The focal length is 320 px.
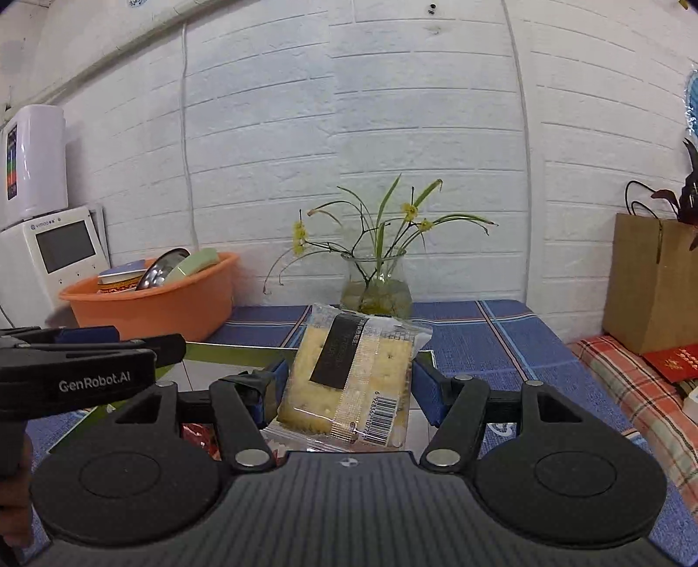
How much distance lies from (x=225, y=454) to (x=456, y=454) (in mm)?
47

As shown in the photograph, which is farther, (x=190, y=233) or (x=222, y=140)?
(x=190, y=233)

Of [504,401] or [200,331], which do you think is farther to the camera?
[200,331]

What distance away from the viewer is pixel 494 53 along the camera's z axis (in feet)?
1.430

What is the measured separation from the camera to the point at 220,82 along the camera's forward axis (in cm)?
51.4

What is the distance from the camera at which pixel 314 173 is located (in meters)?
0.549

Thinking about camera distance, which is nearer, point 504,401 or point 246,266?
point 504,401

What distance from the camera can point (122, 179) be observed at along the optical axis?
597mm

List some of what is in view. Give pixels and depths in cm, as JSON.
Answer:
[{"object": "cracker pack", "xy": [353, 374], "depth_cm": 13.0}]

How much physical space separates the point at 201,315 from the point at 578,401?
0.507 m

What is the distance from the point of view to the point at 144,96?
0.532m

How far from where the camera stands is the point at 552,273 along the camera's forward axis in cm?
53.8

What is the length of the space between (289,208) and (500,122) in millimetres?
412

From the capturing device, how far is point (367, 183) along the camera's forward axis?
1.779 ft

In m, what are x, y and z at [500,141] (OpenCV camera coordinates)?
(0.262, -0.248, 0.487)

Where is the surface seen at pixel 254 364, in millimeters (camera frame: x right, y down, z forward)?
(-96, 81, 309)

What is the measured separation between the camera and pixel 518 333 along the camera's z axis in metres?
0.427

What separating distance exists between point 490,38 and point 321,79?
325 mm
